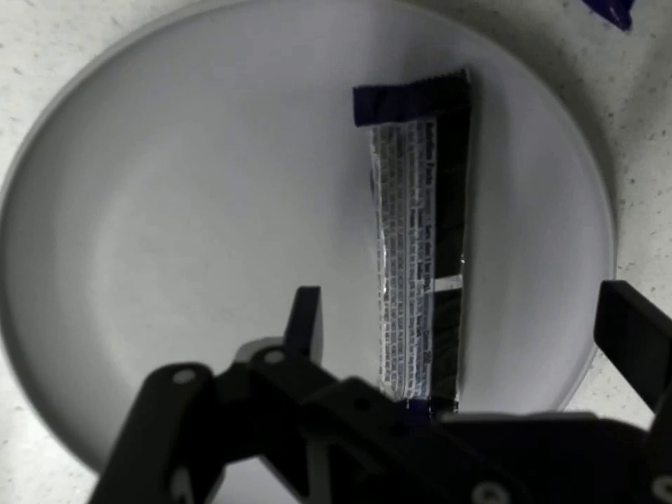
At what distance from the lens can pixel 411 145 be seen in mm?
193

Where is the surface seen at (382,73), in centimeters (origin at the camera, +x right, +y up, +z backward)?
(1.8, 6.9, -19.6)

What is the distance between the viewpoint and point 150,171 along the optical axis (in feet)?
0.677

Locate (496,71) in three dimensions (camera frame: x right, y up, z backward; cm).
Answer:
(6.1, 6.9, -19.1)

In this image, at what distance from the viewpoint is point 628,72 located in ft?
0.681

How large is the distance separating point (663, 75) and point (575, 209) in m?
0.066

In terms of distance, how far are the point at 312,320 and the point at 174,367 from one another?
38 mm

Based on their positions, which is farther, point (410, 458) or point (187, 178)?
point (187, 178)

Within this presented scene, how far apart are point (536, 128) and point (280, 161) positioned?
105mm

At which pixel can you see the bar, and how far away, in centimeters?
(411, 246), 20.9 centimeters

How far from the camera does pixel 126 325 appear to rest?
23.3 centimetres

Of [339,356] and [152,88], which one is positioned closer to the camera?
[152,88]

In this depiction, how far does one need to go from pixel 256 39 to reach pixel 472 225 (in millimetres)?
119

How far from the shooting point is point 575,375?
0.823 ft

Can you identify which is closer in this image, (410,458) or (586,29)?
(410,458)

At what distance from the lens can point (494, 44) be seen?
0.606 feet

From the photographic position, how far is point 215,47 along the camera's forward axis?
185 millimetres

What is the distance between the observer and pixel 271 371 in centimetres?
10.9
